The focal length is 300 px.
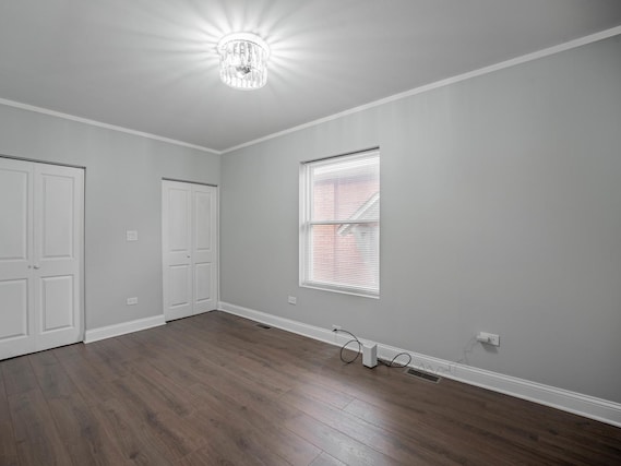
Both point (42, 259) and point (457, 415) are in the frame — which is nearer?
point (457, 415)

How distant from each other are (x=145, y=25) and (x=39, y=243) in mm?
2783

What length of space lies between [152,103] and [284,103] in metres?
1.42

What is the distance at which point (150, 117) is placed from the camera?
11.6 feet

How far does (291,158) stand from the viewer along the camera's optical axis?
4066mm

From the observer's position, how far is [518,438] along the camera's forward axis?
2024mm

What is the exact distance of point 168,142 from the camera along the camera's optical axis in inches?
172

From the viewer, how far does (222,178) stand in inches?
200

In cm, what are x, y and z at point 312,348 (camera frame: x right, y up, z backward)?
(1, -133, -348)

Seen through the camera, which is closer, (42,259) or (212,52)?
(212,52)

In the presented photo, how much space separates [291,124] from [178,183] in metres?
2.03

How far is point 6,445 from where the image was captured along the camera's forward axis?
182 cm

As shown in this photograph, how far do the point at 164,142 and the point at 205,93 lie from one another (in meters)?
1.75

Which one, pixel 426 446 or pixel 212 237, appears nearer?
pixel 426 446

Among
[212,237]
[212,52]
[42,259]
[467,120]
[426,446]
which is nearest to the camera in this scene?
[426,446]

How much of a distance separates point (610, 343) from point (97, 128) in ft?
17.7

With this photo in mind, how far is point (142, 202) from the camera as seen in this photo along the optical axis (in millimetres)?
4079

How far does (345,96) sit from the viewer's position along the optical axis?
3.14 m

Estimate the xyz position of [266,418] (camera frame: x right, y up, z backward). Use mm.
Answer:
(-322, -1340, -2169)

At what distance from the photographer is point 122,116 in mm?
3491

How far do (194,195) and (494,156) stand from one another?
4.06 metres

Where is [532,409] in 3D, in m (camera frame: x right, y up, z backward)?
(1.65, -1.32, -2.34)

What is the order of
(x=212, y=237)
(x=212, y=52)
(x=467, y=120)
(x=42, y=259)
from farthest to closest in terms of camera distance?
(x=212, y=237), (x=42, y=259), (x=467, y=120), (x=212, y=52)
